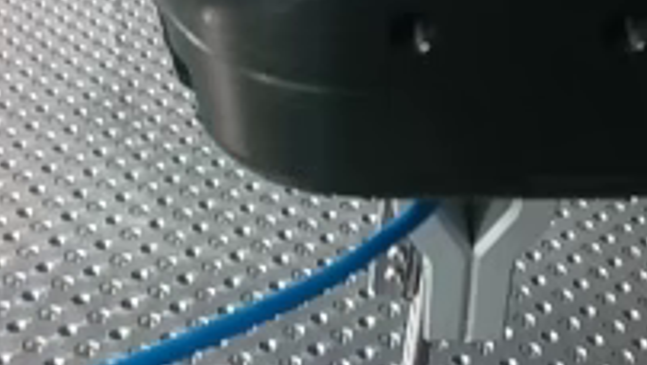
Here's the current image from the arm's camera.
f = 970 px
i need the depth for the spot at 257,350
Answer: 15.4 in
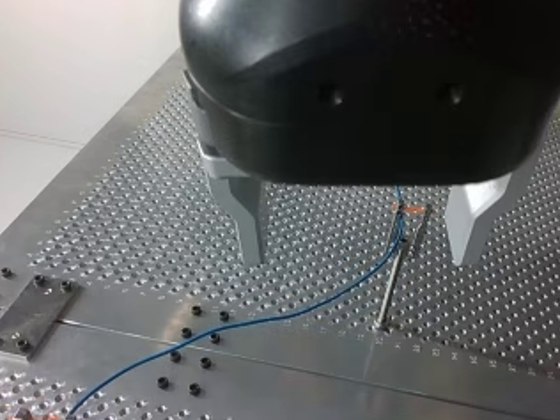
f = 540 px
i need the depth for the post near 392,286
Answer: 21.2 in
